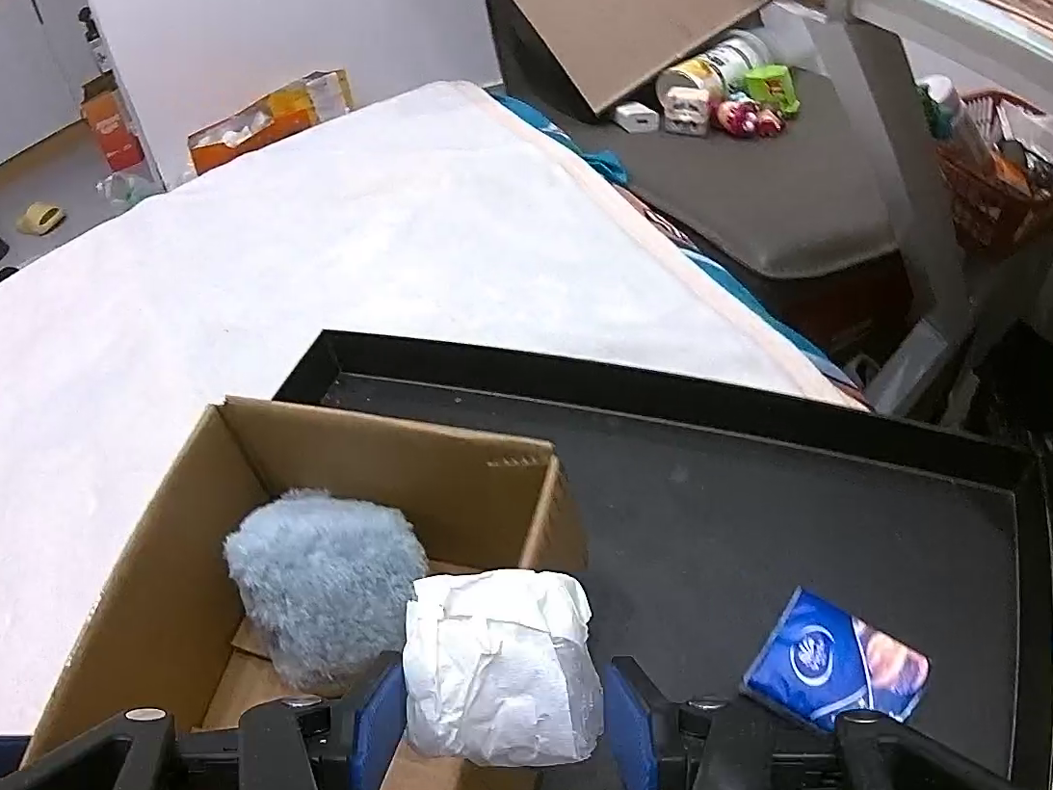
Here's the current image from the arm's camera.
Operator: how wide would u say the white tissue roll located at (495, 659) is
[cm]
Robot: 3.4 cm.
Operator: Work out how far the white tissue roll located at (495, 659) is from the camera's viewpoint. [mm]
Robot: 124 mm.
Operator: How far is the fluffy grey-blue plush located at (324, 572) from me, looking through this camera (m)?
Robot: 0.244 m.
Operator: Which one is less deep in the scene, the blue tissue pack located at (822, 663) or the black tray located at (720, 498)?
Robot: The blue tissue pack.
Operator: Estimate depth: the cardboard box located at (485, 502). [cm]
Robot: 27.4 cm.
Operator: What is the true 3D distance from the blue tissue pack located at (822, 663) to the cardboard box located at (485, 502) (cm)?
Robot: 14.9 cm.
